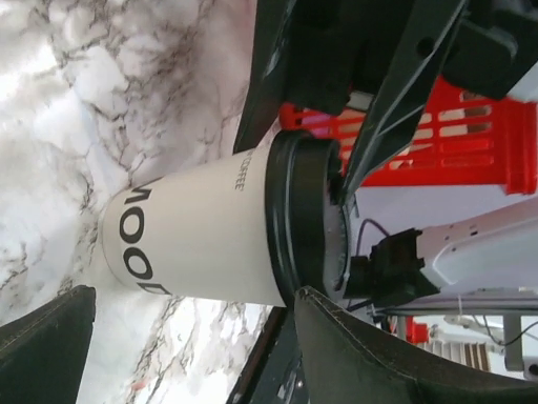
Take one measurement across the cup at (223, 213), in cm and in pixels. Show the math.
True size ≈ 6.6 cm
Edge pixels: (217, 161), (233, 300)
Size in the image = √((233 − 217)² + (300 − 161)²) = 140 px
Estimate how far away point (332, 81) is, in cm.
25.1
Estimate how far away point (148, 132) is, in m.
0.270
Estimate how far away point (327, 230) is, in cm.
16.9
